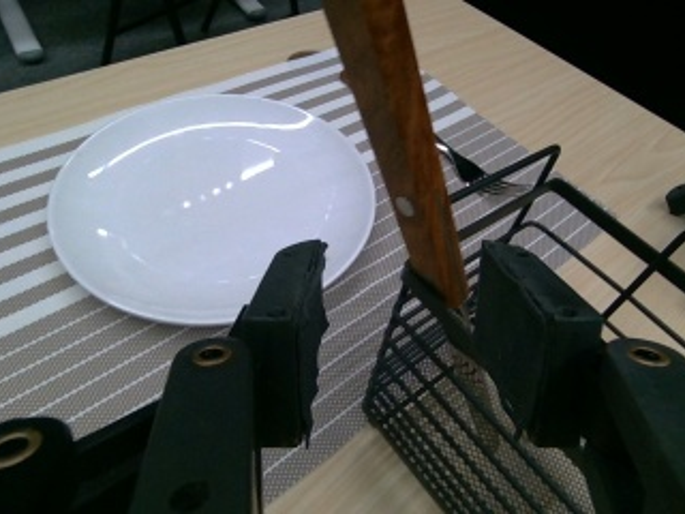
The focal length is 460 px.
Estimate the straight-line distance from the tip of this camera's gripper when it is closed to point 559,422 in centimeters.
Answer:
4.7

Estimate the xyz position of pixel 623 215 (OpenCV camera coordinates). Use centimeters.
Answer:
(22.0, -3.3, 35.1)

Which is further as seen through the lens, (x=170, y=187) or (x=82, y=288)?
(x=170, y=187)

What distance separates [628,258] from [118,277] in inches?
13.29

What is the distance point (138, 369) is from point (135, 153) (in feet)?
0.524

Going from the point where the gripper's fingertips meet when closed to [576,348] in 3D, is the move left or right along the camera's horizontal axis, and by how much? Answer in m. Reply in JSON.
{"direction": "right", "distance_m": 0.021}

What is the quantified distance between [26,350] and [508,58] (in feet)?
1.586

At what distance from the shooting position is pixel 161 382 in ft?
0.786

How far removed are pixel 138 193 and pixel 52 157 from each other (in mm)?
77

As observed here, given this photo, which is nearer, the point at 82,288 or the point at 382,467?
the point at 382,467

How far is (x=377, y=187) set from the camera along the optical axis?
13.36 inches

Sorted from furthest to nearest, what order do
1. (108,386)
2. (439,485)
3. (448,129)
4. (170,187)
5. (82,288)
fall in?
1. (448,129)
2. (170,187)
3. (82,288)
4. (108,386)
5. (439,485)

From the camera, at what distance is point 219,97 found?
0.355m

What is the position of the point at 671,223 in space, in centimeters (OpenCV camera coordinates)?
(25.7, -2.6, 34.9)

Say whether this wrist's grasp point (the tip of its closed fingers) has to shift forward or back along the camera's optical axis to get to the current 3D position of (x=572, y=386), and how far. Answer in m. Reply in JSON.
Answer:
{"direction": "back", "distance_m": 0.039}

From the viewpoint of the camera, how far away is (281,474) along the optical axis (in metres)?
0.219

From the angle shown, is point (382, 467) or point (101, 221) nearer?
point (382, 467)

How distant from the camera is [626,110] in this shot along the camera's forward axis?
1.444 feet

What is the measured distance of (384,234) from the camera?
0.314 meters

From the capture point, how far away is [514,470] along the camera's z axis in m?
0.224

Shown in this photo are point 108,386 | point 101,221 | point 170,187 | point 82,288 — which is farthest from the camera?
point 170,187

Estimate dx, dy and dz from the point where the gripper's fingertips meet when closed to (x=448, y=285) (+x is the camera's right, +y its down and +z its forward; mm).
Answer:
(14, 1, 14)

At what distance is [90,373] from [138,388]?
0.026m

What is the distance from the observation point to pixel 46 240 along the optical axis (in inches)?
11.28

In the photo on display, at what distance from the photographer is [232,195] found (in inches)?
12.42

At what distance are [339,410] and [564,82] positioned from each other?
16.02 inches

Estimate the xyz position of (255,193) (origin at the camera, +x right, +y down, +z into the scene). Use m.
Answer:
(-0.059, -0.043, 0.319)
